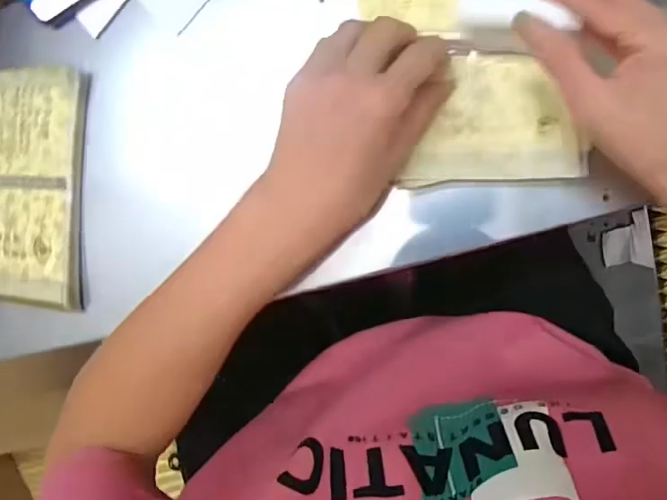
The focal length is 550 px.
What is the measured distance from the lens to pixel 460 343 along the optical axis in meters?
0.364

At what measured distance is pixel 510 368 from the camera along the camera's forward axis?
1.074 ft

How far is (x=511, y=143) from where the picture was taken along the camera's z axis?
0.987 feet

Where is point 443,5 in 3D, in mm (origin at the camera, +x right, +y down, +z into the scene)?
(59, -143, 296)

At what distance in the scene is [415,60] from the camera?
0.273 meters

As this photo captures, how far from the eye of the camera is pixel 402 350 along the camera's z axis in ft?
1.206

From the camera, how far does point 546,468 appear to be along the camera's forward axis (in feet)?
0.760

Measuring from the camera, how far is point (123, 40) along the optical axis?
0.348 meters

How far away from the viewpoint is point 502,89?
306mm

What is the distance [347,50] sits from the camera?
0.272m
